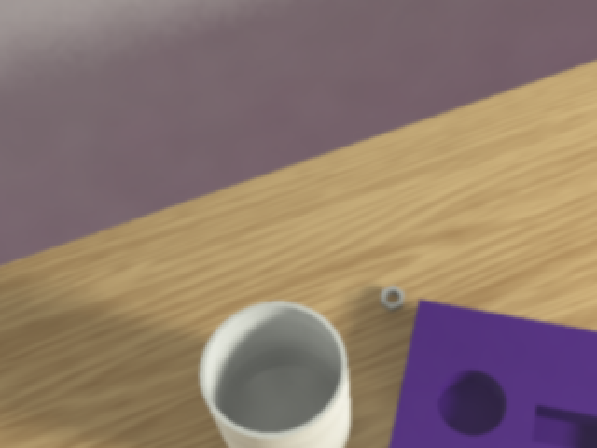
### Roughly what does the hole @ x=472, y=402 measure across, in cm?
2.8 cm

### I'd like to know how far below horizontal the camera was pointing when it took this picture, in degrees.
58 degrees

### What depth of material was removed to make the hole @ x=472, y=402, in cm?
1.2 cm

